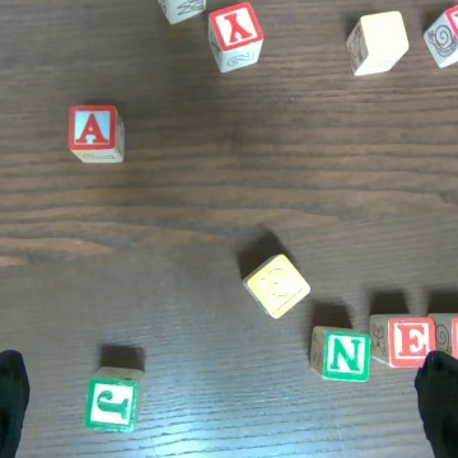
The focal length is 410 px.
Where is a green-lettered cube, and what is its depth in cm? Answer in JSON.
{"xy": [339, 349], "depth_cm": 25.8}
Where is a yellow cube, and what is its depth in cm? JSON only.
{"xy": [276, 285], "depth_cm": 26.0}
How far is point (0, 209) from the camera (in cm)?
28.7
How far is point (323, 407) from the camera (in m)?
0.28
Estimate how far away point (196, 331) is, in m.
0.28
